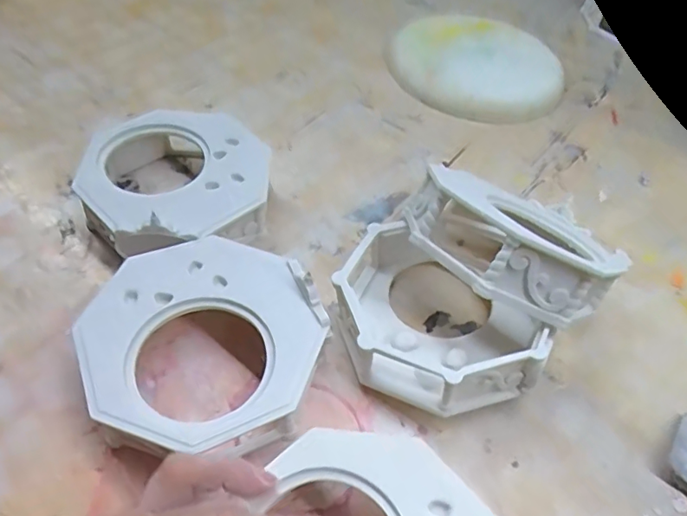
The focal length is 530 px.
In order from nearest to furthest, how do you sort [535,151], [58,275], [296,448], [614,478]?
[296,448] → [614,478] → [58,275] → [535,151]

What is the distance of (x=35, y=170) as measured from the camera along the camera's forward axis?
0.381m

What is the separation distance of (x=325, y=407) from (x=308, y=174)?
7.22 inches

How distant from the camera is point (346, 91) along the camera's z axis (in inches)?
18.20

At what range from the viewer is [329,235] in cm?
36.2

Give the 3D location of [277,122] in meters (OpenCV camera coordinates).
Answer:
(-0.055, -0.112, 0.438)

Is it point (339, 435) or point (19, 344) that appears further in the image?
point (19, 344)

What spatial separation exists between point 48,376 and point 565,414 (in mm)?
278

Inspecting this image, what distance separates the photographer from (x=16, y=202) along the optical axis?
0.347 meters

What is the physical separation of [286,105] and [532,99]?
0.223 meters

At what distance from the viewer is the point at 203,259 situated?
29.1 centimetres

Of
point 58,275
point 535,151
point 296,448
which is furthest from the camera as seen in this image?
point 535,151

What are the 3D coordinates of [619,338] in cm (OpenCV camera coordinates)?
(17.2, 5.0, 32.9)

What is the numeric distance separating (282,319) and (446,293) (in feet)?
0.383

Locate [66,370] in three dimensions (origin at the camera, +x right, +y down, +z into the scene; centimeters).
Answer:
(-14.3, 5.8, 27.2)

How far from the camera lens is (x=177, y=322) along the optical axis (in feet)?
0.991

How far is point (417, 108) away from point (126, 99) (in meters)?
0.241

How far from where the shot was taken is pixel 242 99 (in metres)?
0.455

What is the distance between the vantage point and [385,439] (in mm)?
238

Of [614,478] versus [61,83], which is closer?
[614,478]

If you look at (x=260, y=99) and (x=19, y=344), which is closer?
(x=19, y=344)

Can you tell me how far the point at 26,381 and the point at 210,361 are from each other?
91mm

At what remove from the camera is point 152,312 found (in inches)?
10.58
